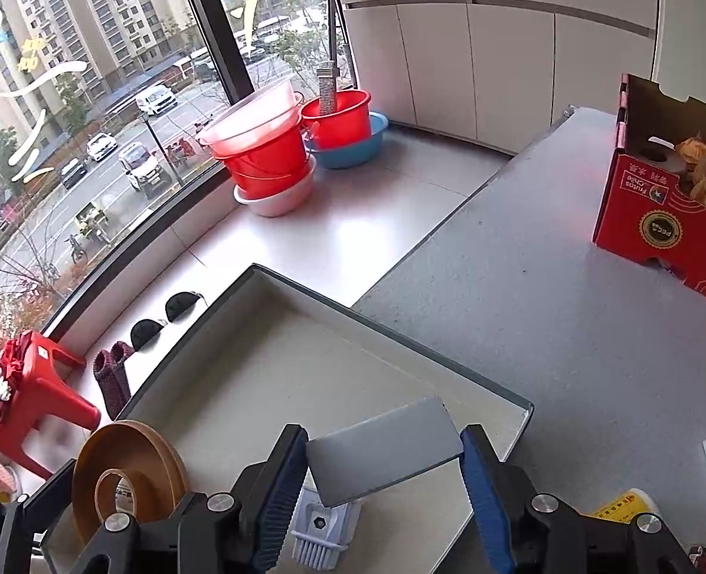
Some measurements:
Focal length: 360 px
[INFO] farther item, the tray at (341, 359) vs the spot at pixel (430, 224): the spot at pixel (430, 224)
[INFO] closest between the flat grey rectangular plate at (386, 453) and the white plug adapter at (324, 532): the flat grey rectangular plate
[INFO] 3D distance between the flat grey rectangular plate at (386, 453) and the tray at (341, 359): 0.12 m
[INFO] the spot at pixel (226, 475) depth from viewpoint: 0.19 m
